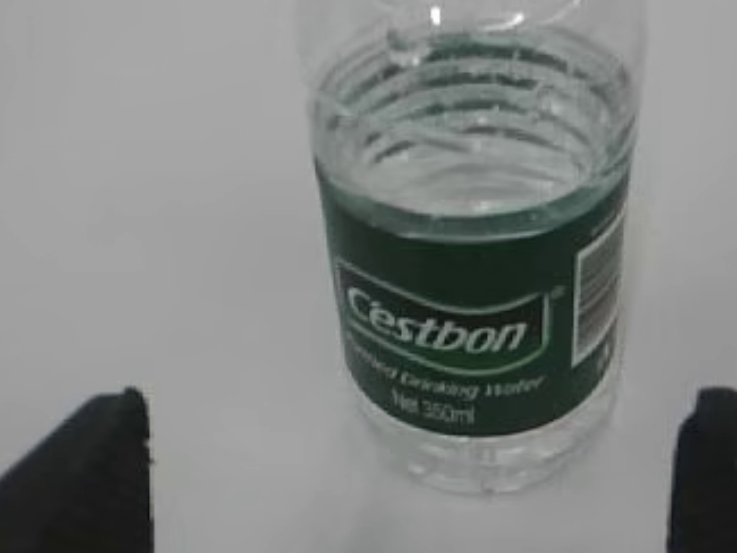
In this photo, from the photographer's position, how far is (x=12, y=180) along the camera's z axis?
1.054ft

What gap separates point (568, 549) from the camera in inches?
8.81

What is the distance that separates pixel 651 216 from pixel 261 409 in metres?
0.11

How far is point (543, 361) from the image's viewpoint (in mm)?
208

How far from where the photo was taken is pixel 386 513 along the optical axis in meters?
0.23

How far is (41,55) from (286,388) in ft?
0.55

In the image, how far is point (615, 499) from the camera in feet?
0.76

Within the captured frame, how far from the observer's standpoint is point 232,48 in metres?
0.36

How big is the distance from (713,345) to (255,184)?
0.13m

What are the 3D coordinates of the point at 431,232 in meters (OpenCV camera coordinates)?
(0.010, -0.007, 0.183)

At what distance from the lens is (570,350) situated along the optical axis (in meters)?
0.21

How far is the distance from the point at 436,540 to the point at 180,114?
0.537 feet

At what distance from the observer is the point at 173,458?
25.0 cm

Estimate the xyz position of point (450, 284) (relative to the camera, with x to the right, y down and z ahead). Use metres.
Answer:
(0.014, 0.001, 0.190)

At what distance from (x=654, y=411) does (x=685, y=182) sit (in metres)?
0.08

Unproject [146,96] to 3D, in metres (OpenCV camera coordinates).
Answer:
(-0.069, -0.056, 0.343)

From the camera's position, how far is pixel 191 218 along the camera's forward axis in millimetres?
303
